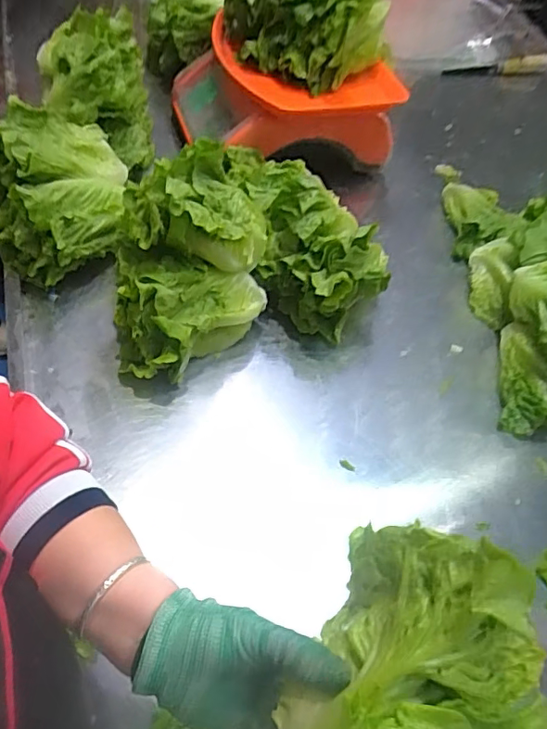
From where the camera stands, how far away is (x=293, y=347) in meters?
0.698

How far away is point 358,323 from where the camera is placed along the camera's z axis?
0.734 metres

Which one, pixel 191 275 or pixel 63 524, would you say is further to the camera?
pixel 191 275

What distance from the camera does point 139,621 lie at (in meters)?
0.271

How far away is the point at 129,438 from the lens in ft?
1.818

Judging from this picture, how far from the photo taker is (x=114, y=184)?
2.429ft

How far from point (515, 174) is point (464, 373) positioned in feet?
1.611

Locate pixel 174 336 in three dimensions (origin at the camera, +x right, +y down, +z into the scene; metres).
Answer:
(-0.112, -0.027, 0.589)

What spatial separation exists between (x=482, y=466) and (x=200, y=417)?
1.030ft

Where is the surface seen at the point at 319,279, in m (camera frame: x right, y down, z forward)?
(0.045, -0.089, 0.666)

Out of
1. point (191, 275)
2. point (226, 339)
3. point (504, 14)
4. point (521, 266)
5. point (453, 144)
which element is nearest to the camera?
point (191, 275)

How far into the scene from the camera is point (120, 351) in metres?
0.636

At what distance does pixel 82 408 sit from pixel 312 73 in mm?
580

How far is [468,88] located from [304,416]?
0.872 meters

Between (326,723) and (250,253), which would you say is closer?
(326,723)

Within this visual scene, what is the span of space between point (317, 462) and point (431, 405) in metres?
0.166

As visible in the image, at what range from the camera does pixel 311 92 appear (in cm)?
87.4

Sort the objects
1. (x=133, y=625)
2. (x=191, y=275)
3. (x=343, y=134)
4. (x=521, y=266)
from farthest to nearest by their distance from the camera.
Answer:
(x=343, y=134), (x=521, y=266), (x=191, y=275), (x=133, y=625)

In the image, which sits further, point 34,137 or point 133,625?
point 34,137

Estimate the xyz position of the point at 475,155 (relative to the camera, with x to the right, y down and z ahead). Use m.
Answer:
(0.325, -0.332, 1.078)

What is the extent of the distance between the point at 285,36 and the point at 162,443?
63.4cm

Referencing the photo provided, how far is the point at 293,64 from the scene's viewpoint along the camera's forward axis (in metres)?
0.844

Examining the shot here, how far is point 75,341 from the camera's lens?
25.07 inches
